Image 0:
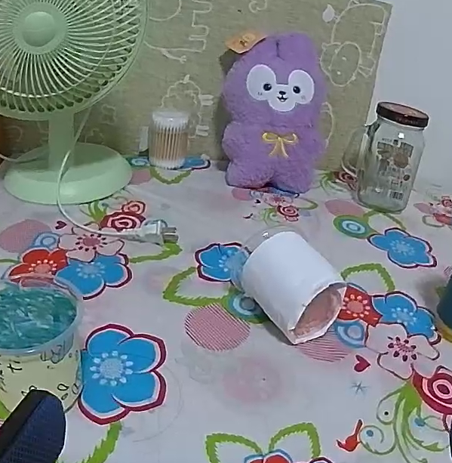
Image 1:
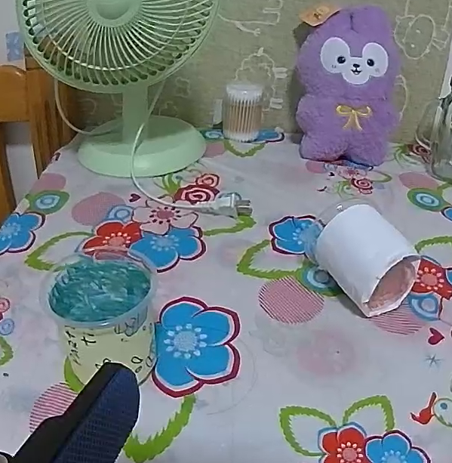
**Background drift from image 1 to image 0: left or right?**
Left.

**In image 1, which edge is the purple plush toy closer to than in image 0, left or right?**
Right.

